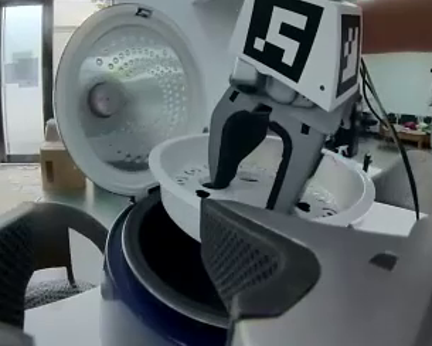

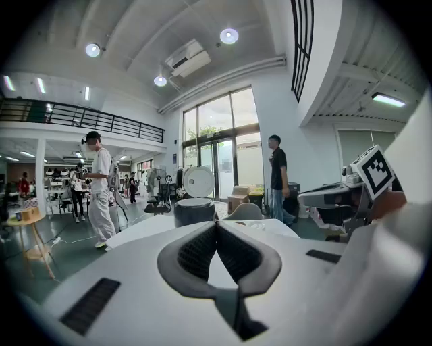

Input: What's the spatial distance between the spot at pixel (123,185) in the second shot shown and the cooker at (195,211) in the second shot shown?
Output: About 881 cm
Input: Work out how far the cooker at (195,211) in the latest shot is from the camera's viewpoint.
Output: About 62 cm
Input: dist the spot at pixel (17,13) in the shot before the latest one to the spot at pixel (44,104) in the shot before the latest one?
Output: About 165 cm
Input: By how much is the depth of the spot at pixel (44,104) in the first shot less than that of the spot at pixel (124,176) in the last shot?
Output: 380 cm
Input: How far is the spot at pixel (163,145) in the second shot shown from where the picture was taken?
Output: About 579 cm
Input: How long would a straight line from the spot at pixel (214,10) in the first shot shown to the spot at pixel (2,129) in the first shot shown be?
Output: About 434 cm
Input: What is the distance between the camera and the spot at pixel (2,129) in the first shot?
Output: About 223 cm
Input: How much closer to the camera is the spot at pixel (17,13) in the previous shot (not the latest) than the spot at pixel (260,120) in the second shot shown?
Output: 175 cm
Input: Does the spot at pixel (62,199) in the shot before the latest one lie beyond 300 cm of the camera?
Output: No
